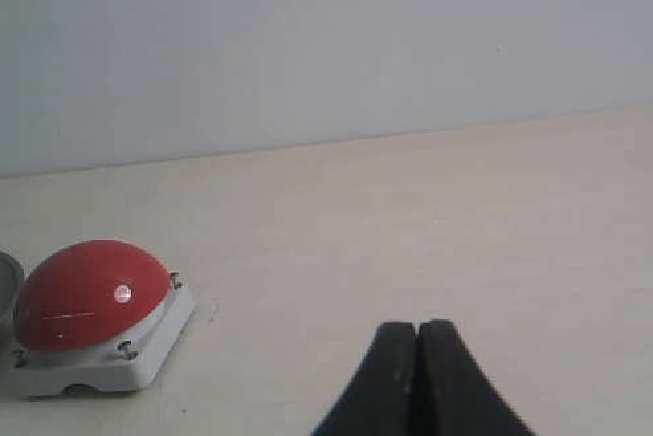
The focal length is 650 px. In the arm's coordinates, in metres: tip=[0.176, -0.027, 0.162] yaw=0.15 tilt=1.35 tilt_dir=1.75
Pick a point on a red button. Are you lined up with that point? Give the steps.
Red button: at (96, 286)
Where the gripper would land if lowered straight down: below the image
Gap right in the image ≈ -0.202 m
Gap up in the image ≈ 0.212 m
Image right, in the arm's axes = (cos(yaw), sin(yaw)) = (cos(0.15), sin(0.15)) = (0.989, 0.149)
Image up, in the arm's axes = (-sin(yaw), cos(yaw)) = (-0.149, 0.989)
Move = gap right × image right + gap up × image up = -0.202 × (0.989, 0.149) + 0.212 × (-0.149, 0.989) = (-0.231, 0.180) m
New position = tip + move = (0.176, -0.027) + (-0.231, 0.180) = (-0.055, 0.153) m
Length of the move = √((-0.231)² + 0.180²) = 0.293 m
Lined up (within 0.02 m)? 0.293 ≥ 0.02, so no
